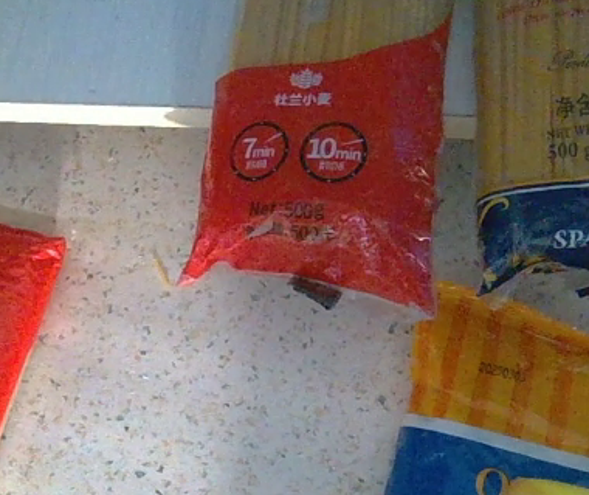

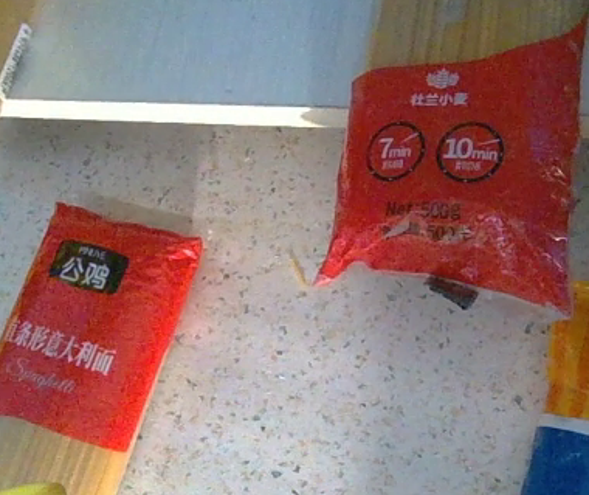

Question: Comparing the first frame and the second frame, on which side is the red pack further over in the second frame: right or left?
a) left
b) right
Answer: b) right

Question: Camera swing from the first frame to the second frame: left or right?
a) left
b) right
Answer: a) left

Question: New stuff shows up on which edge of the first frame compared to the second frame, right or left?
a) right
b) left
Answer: a) right

